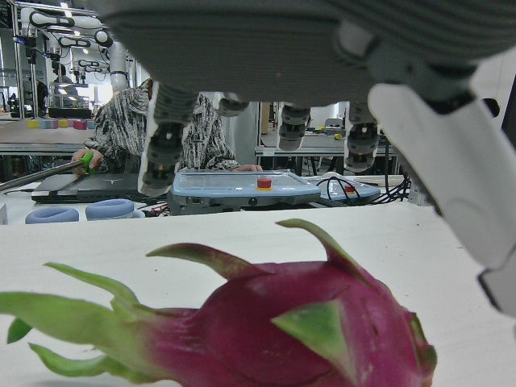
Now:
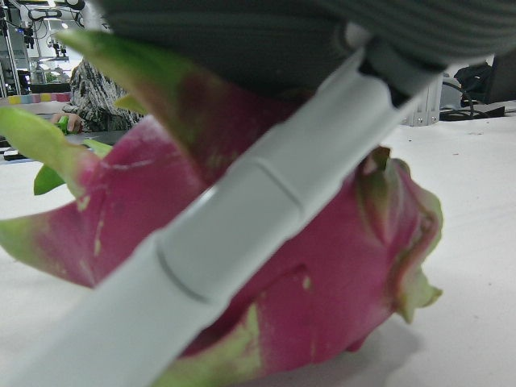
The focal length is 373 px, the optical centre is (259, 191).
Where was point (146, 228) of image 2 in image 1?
out of view
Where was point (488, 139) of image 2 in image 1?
hidden
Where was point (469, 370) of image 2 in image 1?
out of view
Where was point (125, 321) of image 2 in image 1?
out of view
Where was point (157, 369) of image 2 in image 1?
out of view
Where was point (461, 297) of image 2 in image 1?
out of view
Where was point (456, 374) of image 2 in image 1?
out of view
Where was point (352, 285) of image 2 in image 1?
out of view
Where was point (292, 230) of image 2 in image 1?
out of view
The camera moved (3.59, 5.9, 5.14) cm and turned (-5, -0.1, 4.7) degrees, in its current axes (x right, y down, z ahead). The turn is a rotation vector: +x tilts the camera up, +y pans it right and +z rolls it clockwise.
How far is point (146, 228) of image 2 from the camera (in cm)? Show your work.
Match in image 1: out of view, so can't triangulate
Depth: about 9.3 cm
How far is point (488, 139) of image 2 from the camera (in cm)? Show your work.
Match in image 1: hidden, so can't triangulate
Depth: about 54.0 cm
